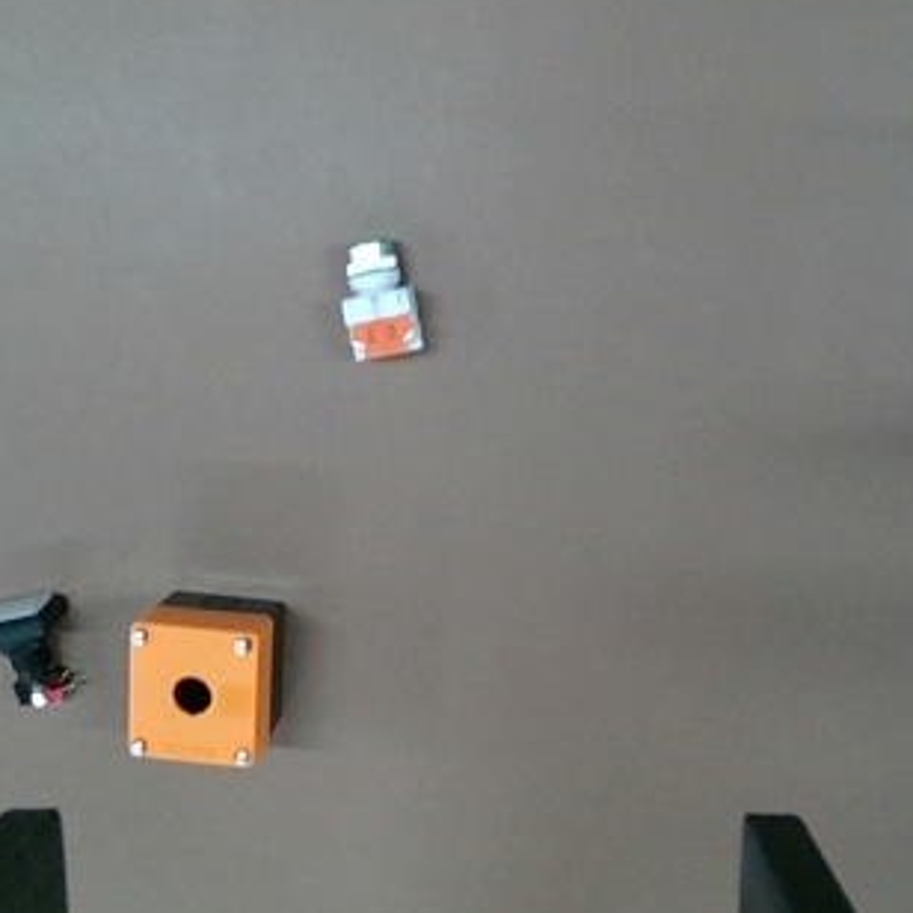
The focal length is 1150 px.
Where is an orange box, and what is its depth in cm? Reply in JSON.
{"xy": [206, 653], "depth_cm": 61.9}
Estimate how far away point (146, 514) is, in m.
0.675
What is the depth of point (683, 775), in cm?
67.3
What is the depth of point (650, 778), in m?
0.675
